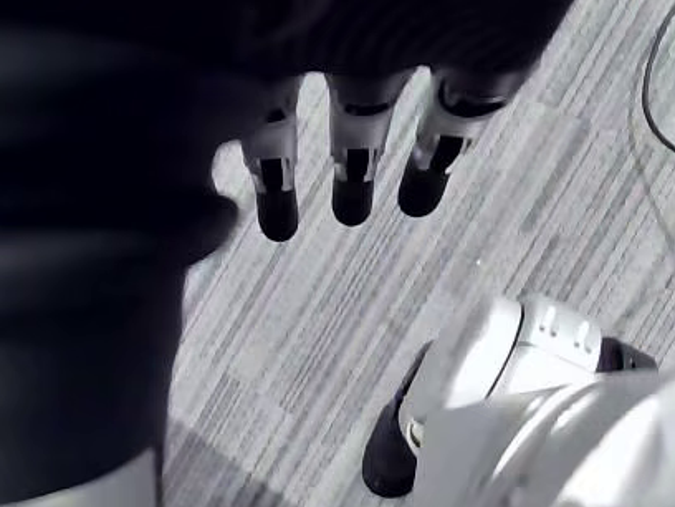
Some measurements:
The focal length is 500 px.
**How far does point (622, 38) sit from point (531, 93), in centimetres? Just the number.**
10.9

**hey which is further back, point (333, 479) or point (513, 93)**
point (333, 479)

**Point (333, 479) from point (498, 323), distance, in centimetres? Just the number.**
35.7

**How do point (169, 371) and point (560, 259) compare, which is closer to the camera?**
point (169, 371)

**Please determine how far apart point (169, 371) and point (513, 93) are. Report lengths in centimetres. Just the number.**
8.1

**Work out which of point (531, 93) and point (498, 323) is closer to the camera.**
point (498, 323)

